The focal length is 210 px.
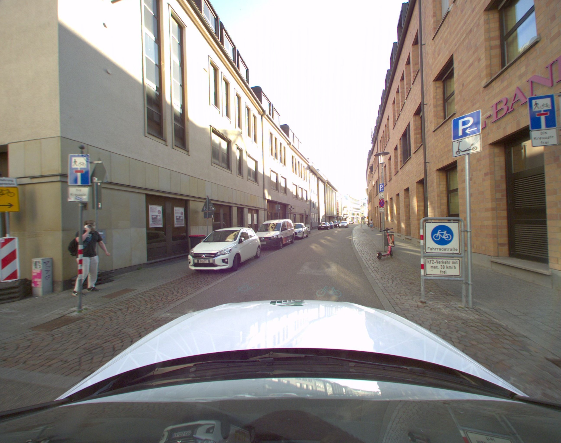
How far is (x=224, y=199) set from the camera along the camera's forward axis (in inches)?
520

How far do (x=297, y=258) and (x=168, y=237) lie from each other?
5.65m

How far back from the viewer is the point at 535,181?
4930 millimetres

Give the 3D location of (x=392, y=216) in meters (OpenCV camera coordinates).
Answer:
(10.36, -0.36, 20.22)

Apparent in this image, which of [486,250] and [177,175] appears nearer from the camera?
[486,250]

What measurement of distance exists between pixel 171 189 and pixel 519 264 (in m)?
11.5

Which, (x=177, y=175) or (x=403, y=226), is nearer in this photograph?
(x=177, y=175)

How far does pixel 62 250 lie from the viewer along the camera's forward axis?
551 cm

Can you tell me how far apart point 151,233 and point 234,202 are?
662 centimetres

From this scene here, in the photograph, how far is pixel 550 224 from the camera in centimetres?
432

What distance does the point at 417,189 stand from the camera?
38.5 feet

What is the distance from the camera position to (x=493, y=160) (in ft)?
19.5

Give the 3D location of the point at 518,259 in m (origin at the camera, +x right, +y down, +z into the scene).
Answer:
(6.03, 1.00, 5.42)

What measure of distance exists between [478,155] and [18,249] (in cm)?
1288

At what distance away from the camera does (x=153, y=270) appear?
7263 millimetres

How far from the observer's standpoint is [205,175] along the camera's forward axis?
37.5ft

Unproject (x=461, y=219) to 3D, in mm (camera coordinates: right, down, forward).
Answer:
(6131, -29, 7252)

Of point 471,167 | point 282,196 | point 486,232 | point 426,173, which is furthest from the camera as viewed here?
point 282,196

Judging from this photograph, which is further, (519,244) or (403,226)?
(403,226)

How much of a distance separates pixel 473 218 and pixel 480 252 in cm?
105

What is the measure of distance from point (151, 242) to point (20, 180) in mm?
3718

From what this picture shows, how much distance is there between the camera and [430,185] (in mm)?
9596

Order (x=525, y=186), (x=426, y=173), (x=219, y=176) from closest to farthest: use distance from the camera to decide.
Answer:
(x=525, y=186), (x=426, y=173), (x=219, y=176)
